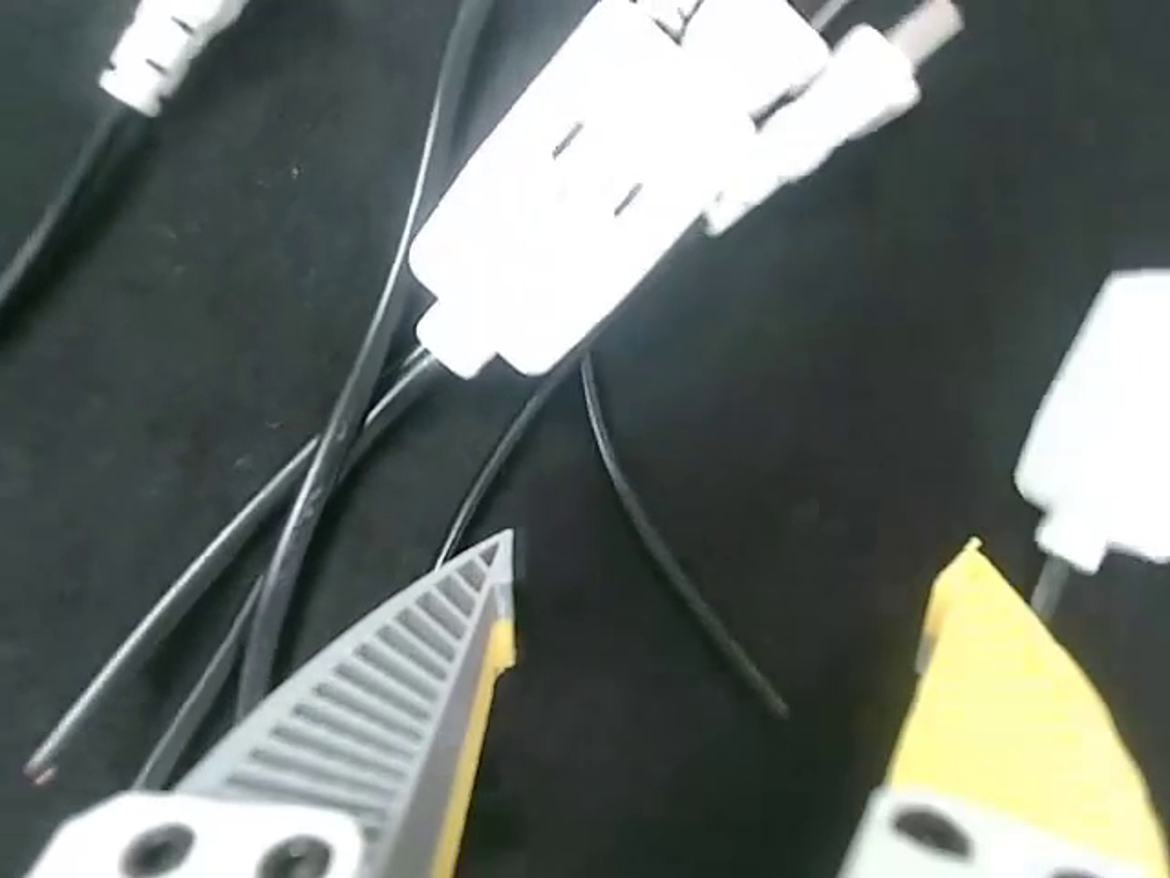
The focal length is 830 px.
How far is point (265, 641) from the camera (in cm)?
14.1
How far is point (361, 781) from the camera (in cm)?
8.3
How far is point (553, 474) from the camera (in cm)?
14.9
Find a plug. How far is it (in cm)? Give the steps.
Pixel: (1094, 461)
Edge pixels: (1092, 308), (1092, 571)
Size in pixels = 571 - 308 = 263 px
True size ~ 5.3 cm
Depth = focal length * true size / size in pixels = 830 * 5.3 / 263 = 16.7 cm
